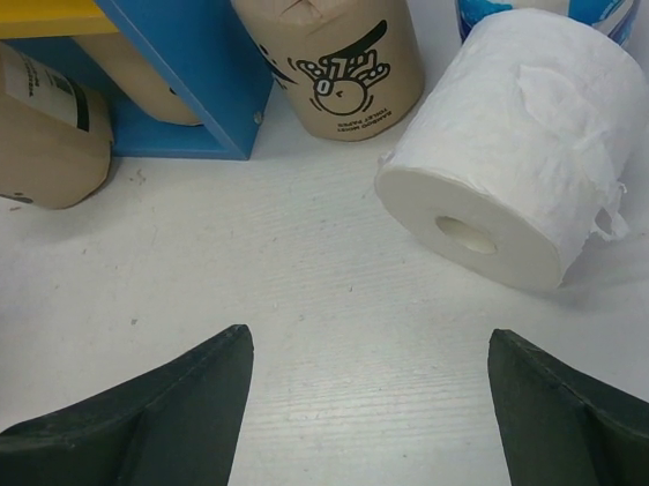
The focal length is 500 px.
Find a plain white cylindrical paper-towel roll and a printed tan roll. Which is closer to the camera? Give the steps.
Plain white cylindrical paper-towel roll: at (499, 172), depth ~ 21.4 cm
Printed tan roll: at (2, 127), depth ~ 33.1 cm
Compare the depths: 21.4 < 33.1
Closer: plain white cylindrical paper-towel roll
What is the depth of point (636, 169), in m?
0.311
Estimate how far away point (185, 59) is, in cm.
31.0
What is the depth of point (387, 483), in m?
0.283
